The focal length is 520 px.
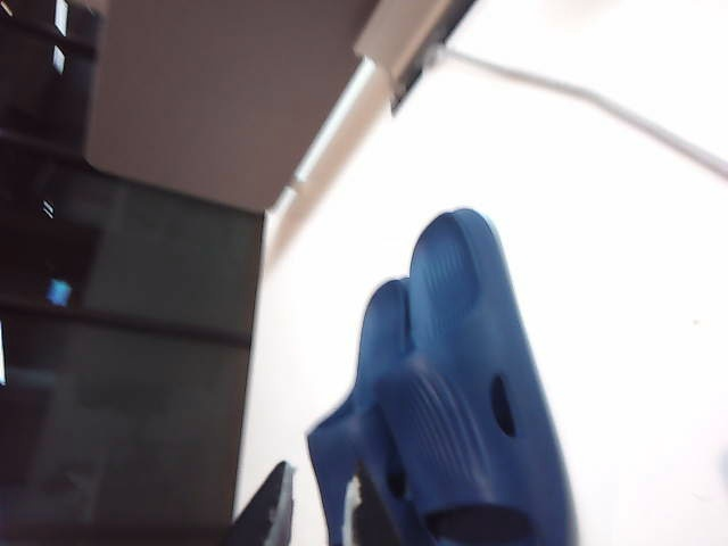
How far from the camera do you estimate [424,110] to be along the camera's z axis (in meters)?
0.561

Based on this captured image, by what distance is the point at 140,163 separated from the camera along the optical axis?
33.63 inches

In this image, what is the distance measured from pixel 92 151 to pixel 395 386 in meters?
0.727

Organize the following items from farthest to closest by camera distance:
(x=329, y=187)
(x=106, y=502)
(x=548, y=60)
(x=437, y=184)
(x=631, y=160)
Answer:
(x=106, y=502) → (x=329, y=187) → (x=437, y=184) → (x=548, y=60) → (x=631, y=160)

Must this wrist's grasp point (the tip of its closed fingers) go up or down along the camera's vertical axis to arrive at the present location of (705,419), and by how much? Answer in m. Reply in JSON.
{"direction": "down", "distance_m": 0.029}

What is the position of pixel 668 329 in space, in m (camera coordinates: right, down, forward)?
(0.148, 0.029, 0.258)

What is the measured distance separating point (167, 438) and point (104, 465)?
292 mm

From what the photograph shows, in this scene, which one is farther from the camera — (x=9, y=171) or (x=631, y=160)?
(x=9, y=171)

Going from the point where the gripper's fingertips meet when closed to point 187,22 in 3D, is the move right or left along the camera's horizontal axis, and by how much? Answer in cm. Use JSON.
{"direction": "left", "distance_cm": 21.8}

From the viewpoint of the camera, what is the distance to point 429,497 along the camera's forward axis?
30.6 centimetres

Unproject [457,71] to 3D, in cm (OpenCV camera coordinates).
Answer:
(8.7, -19.9, 51.7)

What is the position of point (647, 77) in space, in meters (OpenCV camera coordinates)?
(0.163, -0.114, 0.306)

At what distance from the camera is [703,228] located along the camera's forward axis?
0.833 feet

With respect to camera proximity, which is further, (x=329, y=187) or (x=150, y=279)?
(x=150, y=279)

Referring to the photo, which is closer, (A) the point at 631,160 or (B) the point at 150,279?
(A) the point at 631,160

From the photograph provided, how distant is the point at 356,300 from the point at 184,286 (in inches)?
107.20

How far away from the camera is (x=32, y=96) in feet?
9.538

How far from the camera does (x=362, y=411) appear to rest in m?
0.391

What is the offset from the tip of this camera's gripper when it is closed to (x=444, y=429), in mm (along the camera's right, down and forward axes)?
(51, 54, 202)

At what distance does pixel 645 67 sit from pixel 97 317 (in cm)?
295.2

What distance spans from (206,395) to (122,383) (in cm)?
41.3

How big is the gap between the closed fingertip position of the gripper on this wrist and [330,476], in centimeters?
33.7

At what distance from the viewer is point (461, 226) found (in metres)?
0.387

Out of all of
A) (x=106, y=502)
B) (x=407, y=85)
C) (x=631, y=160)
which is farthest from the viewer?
(x=106, y=502)

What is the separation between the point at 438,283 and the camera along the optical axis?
39.2 cm

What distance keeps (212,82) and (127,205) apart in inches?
111.82

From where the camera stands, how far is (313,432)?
16.83 inches
